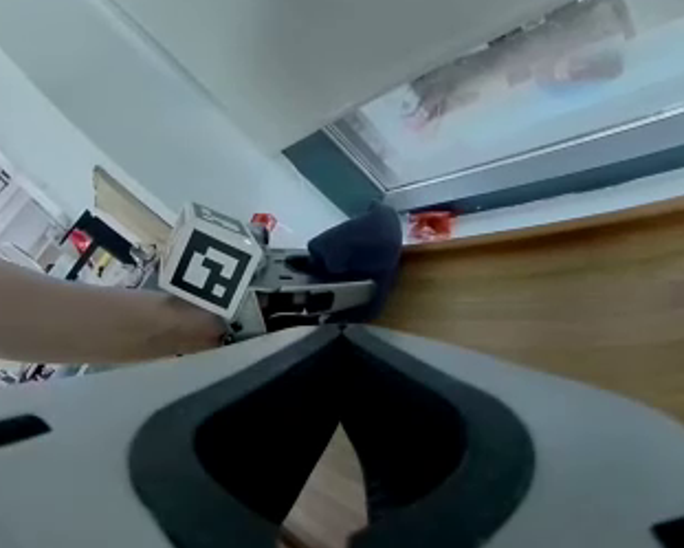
| the cloth at pixel 361,238 camera depth | 331mm. |
| the point at 405,218 distance from lens | 786mm. |
| depth of the shelf at pixel 599,298 | 201mm. |
| which farther the point at 429,42 vs the point at 139,25 | The point at 139,25. |
| the shelf at pixel 599,298 → the cloth at pixel 361,238 length | 211mm. |
| the point at 152,104 distance from the point at 278,51 | 293mm. |
| farthest of the point at 141,190 and the point at 627,238 | The point at 141,190. |
| straight-line distance the point at 139,25 to the point at 627,238 | 784mm. |
